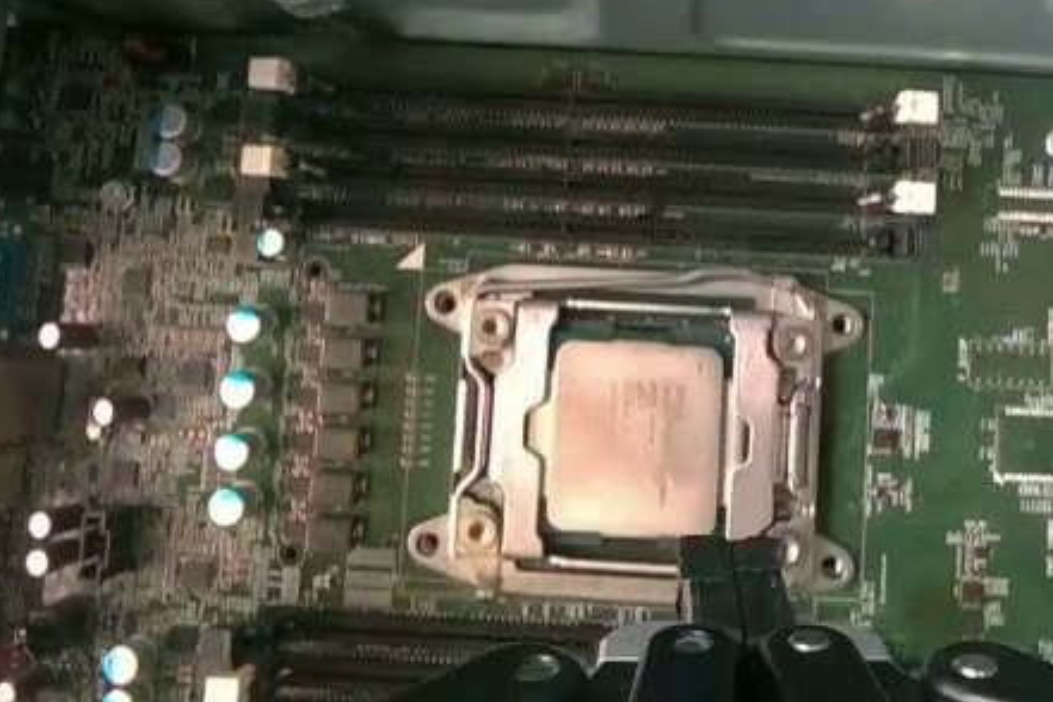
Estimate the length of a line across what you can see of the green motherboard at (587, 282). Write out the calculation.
Actual span ≈ 13.9 cm
Endpoints: (587, 53), (587, 653)
Apparent span = 653 − 53 = 600 px
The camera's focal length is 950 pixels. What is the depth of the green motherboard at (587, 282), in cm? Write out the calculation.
Depth = focal length × actual span / apparent span = 950 × 13.9 / 600 = 22.0 cm
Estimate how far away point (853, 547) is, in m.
0.22
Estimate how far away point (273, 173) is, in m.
0.21
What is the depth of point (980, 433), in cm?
22.2
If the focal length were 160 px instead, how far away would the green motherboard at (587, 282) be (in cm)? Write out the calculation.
Depth = focal length × actual span / apparent span = 160 × 13.9 / 600 = 3.7 cm
